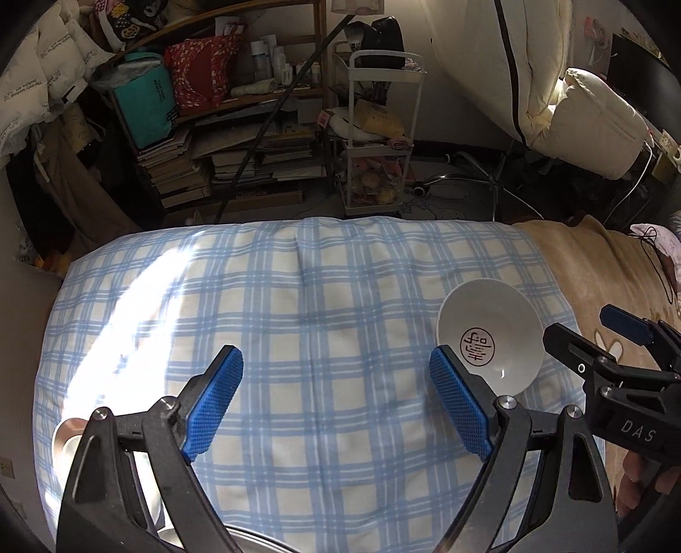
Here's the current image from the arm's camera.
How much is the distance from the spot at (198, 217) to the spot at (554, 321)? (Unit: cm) approx. 101.8 cm
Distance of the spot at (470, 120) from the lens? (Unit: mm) approx. 988 mm
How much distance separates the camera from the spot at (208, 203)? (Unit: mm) approx. 876 mm
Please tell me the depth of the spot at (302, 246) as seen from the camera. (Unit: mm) approx. 312 mm
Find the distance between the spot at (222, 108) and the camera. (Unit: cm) approx. 62.6 cm
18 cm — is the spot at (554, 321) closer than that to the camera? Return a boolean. false
